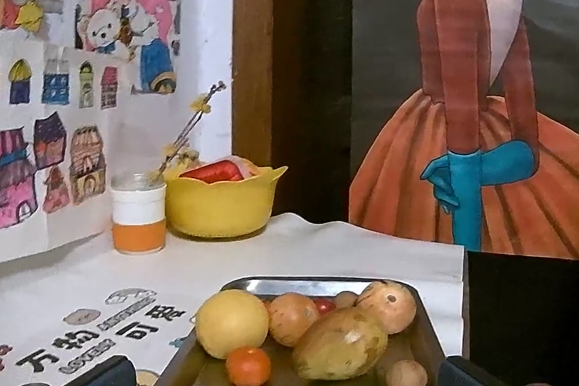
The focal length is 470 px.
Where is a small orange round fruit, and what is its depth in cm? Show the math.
Position in the image: (248, 365)
Edge pixels: (226, 367), (271, 367)
Size in pixels = 271 - 226 = 45 px
Actual size ≈ 3.2 cm
Distance from the camera = focal length * actual size / size in pixels = 470 * 3.2 / 45 = 33.4 cm
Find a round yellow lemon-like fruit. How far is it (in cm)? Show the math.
Position in the image: (231, 319)
Edge pixels: (195, 334), (266, 309)
Size in pixels = sqrt((266 - 195)^2 + (334 - 309)^2) = 75 px
Actual size ≈ 5.9 cm
Distance from the camera = focal length * actual size / size in pixels = 470 * 5.9 / 75 = 37.0 cm
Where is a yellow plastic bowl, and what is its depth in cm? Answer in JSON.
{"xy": [224, 209], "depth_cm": 67.8}
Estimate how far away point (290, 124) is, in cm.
91.3
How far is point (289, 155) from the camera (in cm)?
93.1
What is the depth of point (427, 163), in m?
0.963
